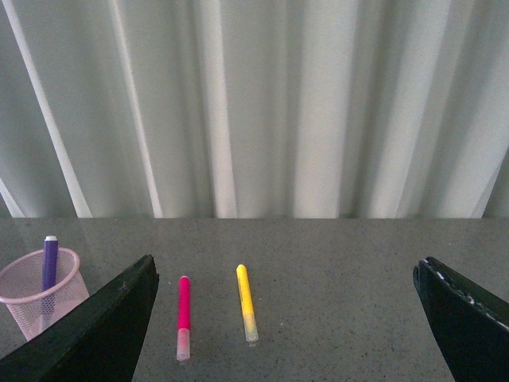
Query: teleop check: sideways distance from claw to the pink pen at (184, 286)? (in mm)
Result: Left by 114mm.
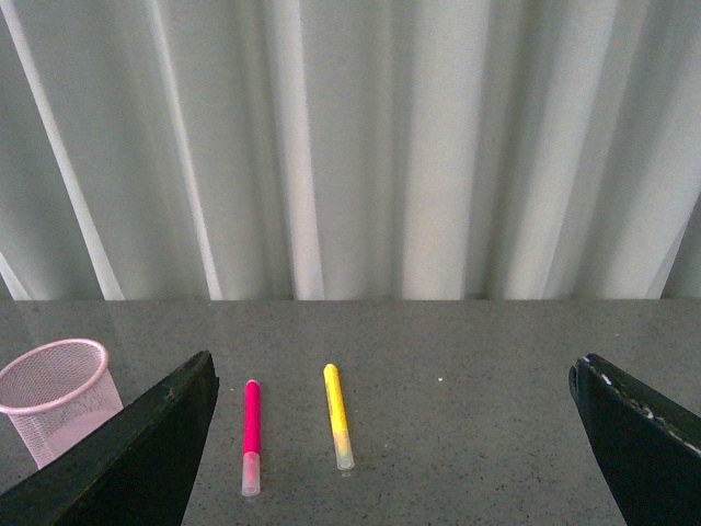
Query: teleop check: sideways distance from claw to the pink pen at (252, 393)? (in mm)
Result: Left by 116mm.
